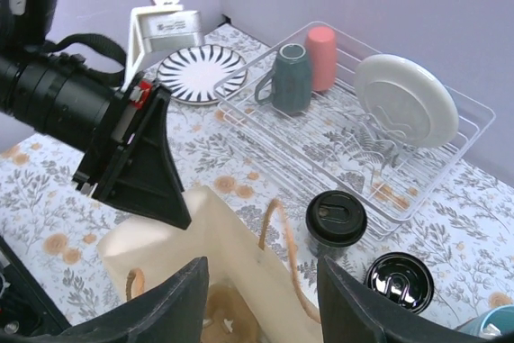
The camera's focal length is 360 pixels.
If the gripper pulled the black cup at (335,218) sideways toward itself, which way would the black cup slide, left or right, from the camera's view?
left
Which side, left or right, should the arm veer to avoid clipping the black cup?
left
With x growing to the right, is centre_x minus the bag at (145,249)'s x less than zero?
no
